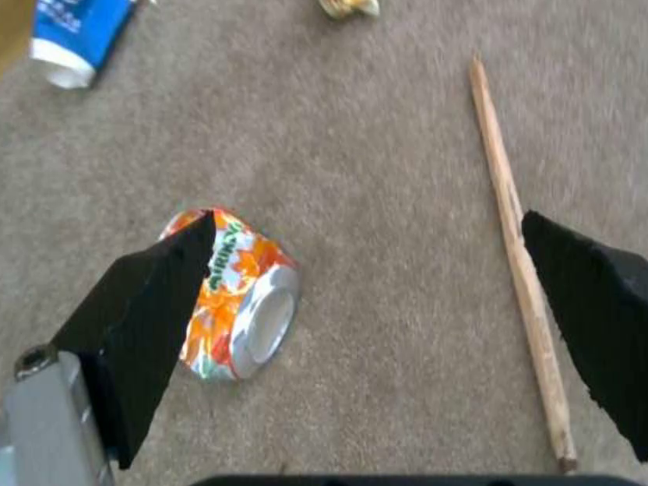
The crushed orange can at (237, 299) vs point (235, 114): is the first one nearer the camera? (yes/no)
yes
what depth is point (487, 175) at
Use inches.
About 12.1 in from the camera.
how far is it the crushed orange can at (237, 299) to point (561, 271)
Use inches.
Somewhere around 7.8 in.
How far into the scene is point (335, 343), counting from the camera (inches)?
Around 11.4 in.
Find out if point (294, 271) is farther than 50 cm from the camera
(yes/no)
no
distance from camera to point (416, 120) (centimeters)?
About 33.0 cm.
